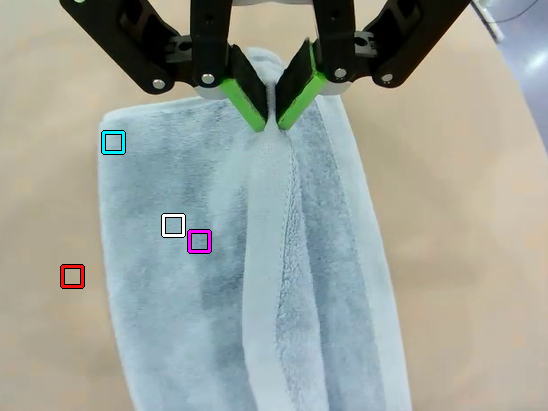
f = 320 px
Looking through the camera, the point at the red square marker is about 19.2 centimetres away.
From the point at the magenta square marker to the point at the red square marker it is 10.2 centimetres.
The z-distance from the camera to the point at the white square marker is 19.0 centimetres.
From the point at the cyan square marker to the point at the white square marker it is 7.7 centimetres.
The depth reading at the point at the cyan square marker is 20.2 centimetres.
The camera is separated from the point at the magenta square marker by 18.7 centimetres.
